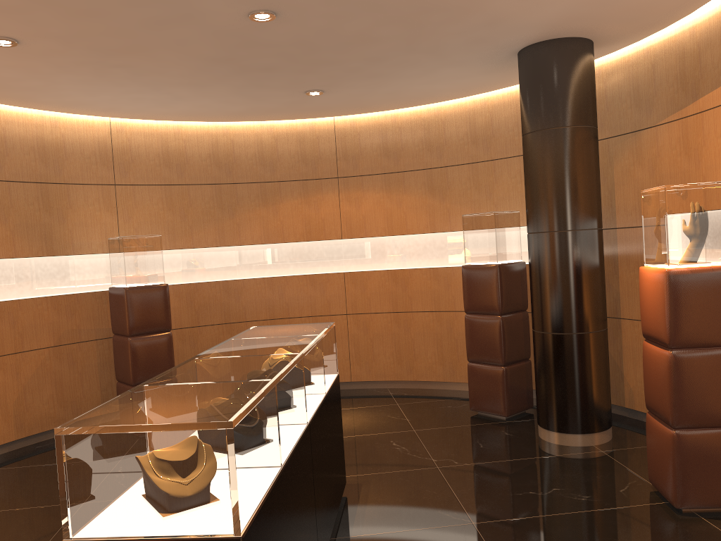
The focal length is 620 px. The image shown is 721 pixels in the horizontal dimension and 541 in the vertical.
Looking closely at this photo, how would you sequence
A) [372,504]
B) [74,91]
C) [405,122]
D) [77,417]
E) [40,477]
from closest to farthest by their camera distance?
[77,417] → [372,504] → [40,477] → [74,91] → [405,122]

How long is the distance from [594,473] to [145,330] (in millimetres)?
4265

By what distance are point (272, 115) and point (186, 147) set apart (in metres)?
1.08

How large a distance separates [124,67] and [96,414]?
3698 mm

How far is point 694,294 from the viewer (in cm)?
371

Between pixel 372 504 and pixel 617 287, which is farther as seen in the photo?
pixel 617 287

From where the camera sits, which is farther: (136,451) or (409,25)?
(409,25)

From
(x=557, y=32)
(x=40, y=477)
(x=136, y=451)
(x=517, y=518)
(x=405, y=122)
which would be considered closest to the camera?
(x=136, y=451)

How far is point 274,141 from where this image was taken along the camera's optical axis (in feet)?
24.8

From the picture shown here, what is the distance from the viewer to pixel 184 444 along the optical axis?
200 centimetres

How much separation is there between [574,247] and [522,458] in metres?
1.73

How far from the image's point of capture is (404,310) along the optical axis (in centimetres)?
747

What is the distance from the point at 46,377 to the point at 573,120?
5.53m

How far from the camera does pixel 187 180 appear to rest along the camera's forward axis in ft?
23.9

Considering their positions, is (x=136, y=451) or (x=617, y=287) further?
(x=617, y=287)

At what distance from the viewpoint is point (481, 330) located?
609 centimetres

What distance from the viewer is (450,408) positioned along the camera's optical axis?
652 cm

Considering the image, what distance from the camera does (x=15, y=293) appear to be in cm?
607

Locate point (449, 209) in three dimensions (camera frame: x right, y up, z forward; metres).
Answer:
(1.02, 0.70, 7.16)

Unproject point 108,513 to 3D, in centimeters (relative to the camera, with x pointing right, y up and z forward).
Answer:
(-82, -79, 204)

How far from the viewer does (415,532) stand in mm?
3792

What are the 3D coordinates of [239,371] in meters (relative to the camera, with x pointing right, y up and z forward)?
(-0.54, -0.46, 2.82)

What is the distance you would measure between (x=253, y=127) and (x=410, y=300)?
9.16 feet
